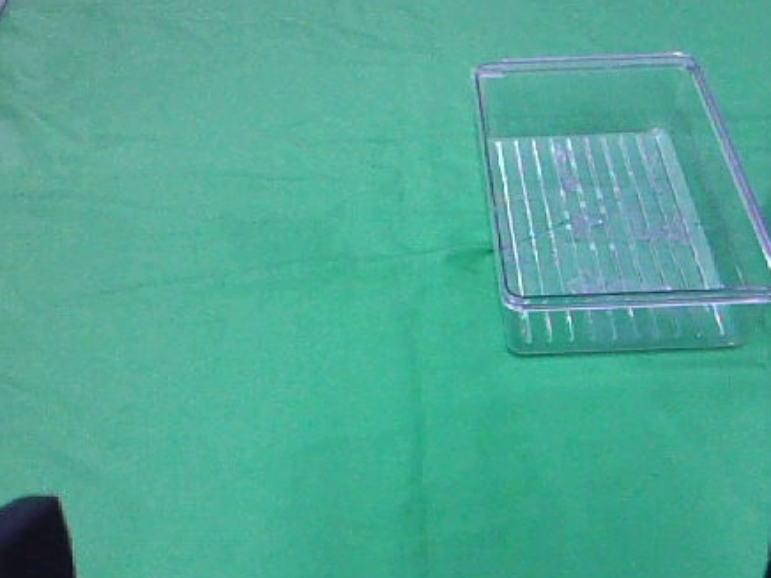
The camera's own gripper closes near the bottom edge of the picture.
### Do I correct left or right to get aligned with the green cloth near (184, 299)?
left

